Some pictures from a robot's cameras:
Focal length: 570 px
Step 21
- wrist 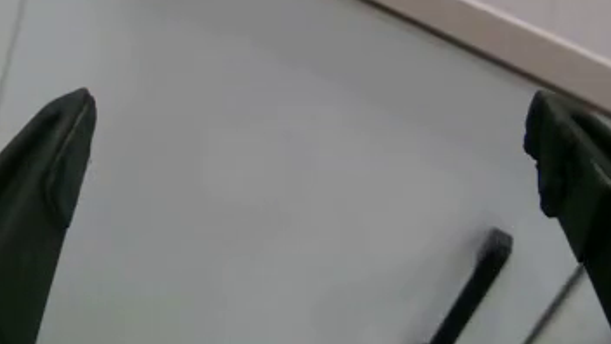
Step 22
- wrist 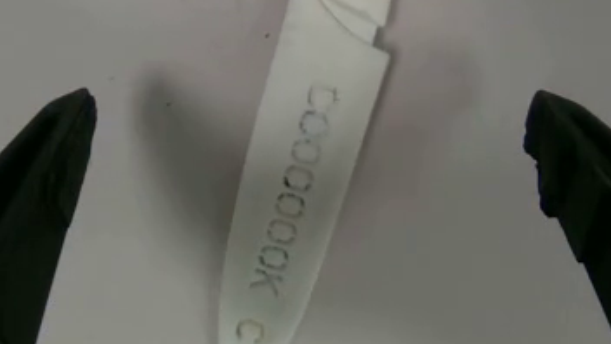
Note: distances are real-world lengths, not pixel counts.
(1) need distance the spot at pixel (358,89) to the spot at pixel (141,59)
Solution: Around 5.2 centimeters, point to point.
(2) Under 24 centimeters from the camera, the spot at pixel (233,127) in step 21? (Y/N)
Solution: N.
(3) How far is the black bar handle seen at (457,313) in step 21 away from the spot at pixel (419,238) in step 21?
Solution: About 4.3 centimeters, straight-line.
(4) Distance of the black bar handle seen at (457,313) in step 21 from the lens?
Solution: Estimated at 30.1 centimeters.
